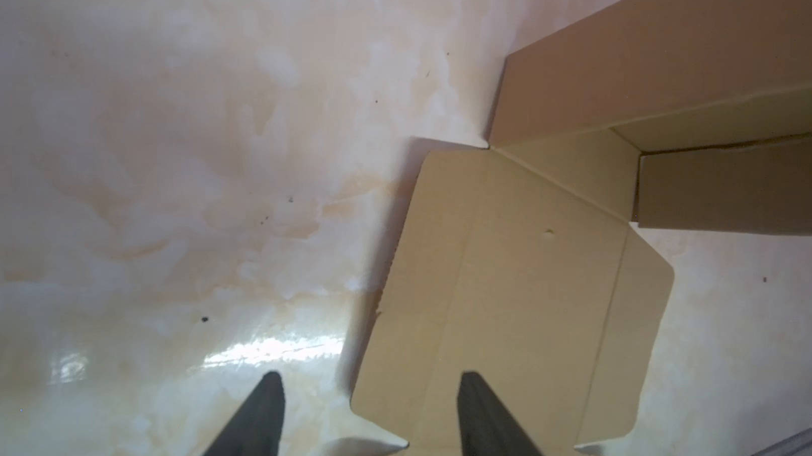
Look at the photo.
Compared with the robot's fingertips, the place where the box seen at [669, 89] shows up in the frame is higher.
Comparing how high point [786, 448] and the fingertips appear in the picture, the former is lower.
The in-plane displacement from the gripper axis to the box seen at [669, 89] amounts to 10.6cm to the right and 6.7cm up.
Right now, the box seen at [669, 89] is 13.9cm from the gripper tips.
